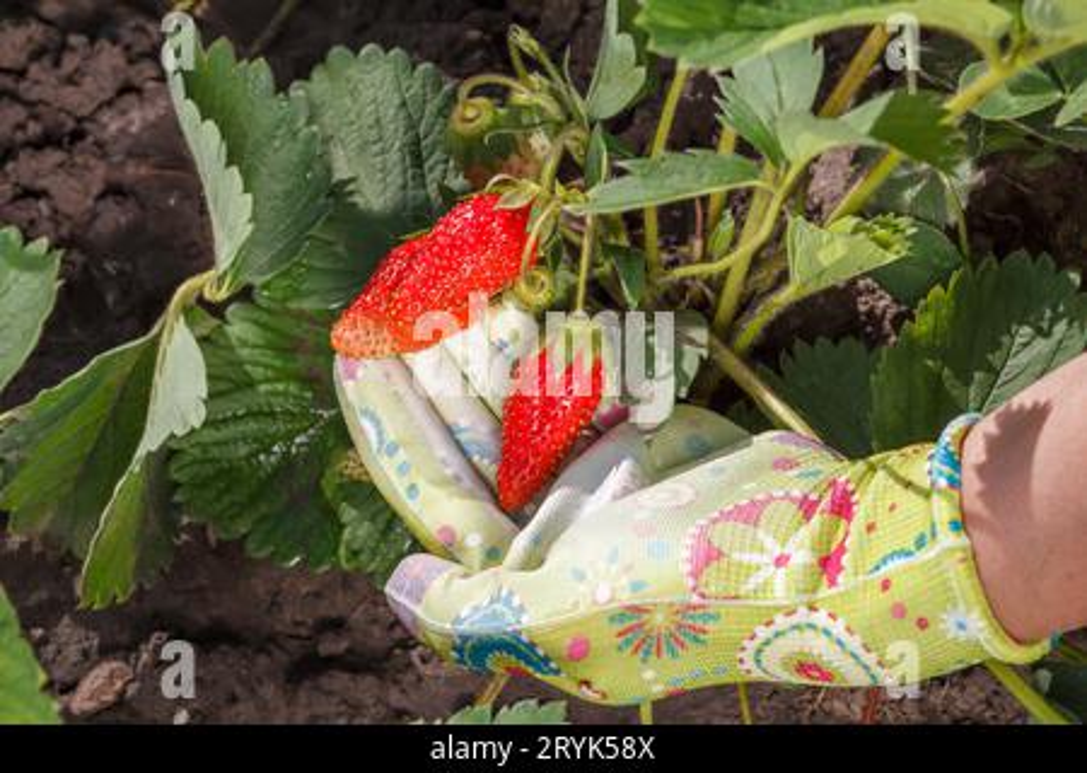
Question: What's the overall length of the green leaf at x=146, y=477? Answer in a sentence.
Answer: The object referred to as the green leaf at x=146, y=477 is roughly 9.5 centimetres long.

Question: Measure the ripe red strawberry at x=436, y=279 for me, longest side. Answer in a sentence.
Answer: Based on the photo, the length of the ripe red strawberry at x=436, y=279 is estimated at 7.7 centimetres.

Question: Would you say the glove cuff at x=965, y=547 or the green leaf at x=146, y=477 is farther from the camera? Answer in a sentence.
Answer: Of the glove cuff at x=965, y=547 and the green leaf at x=146, y=477, the camera is farther from the green leaf.

Question: I want to know how far the floral patterned glove at x=730, y=578 is from the green leaf at x=146, y=477. Reply in plain English.
Answer: Straight-line distance, the floral patterned glove at x=730, y=578 to the green leaf at x=146, y=477: 21.0 centimetres.

Question: will need to grip the ripe red strawberry at x=436, y=279, how wide is it
Answer in a sentence.
Answer: In reality, the ripe red strawberry at x=436, y=279 is 3.2 centimetres wide.

Question: How long would a straight line from the ripe red strawberry at x=436, y=279 to the glove cuff at x=965, y=547 be? Answer in a sentence.
Answer: Measured point to point, the ripe red strawberry at x=436, y=279 and the glove cuff at x=965, y=547 are 19.4 centimetres apart.

Question: I want to know how far the ripe red strawberry at x=436, y=279 is from the camera. Answer in a sentence.
Answer: From where the picture was taken, the ripe red strawberry at x=436, y=279 is about 76.4 centimetres away.

Question: So how far away from us is the floral patterned glove at x=730, y=578 in this picture? Answer in a sentence.
Answer: Along the camera's viewing axis, the floral patterned glove at x=730, y=578 is 72.1 centimetres out.

